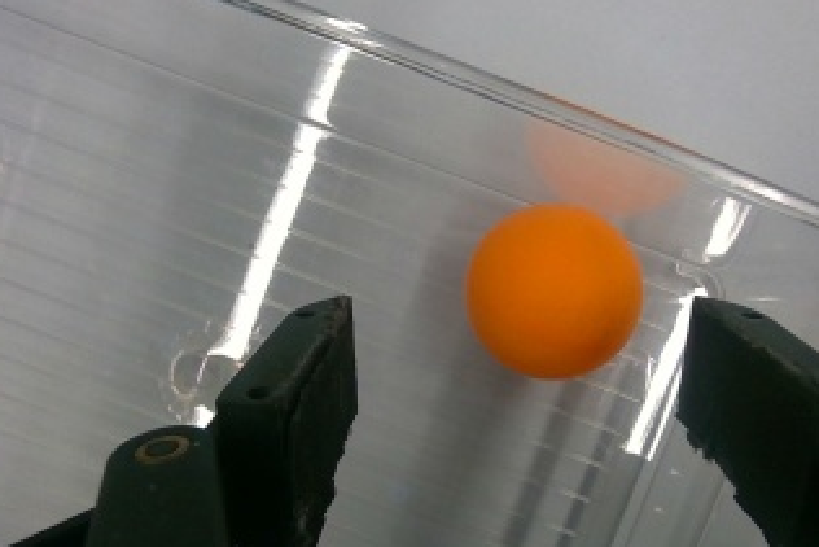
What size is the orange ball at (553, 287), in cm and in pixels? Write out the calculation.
Real size: about 4.0 cm
Opposite edges: (553, 203), (553, 379)
Size in the image = 379 - 203 = 176 px
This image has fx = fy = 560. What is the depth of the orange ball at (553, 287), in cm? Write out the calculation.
Depth = focal length * real size / size in the image = 560 * 4.0 / 176 = 12.7 cm
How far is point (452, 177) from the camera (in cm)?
15.8
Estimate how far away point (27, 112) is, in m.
0.16
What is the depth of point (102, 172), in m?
0.16
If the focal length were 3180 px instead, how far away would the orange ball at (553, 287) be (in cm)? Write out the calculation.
Depth = focal length * real size / size in the image = 3180 * 4.0 / 176 = 72.3 cm
